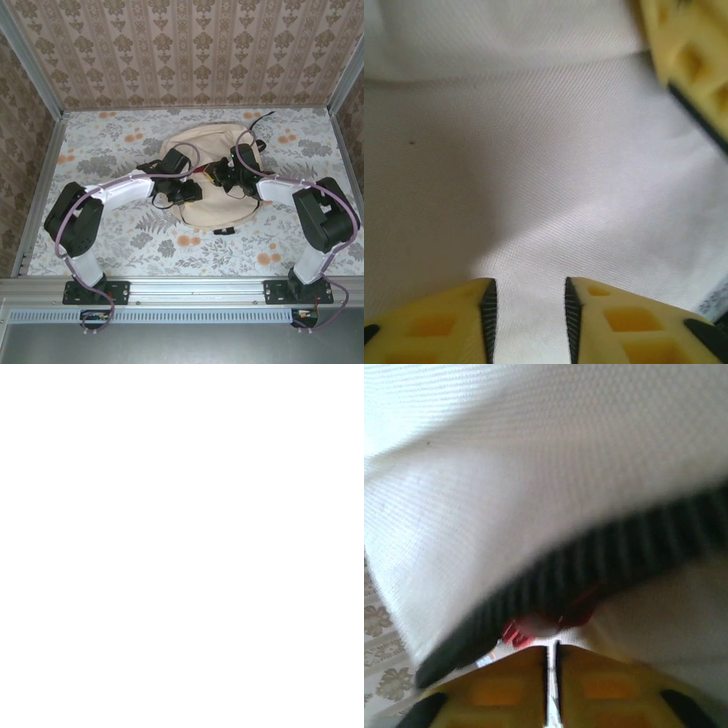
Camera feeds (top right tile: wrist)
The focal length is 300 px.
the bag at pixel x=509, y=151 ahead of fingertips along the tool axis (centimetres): 2
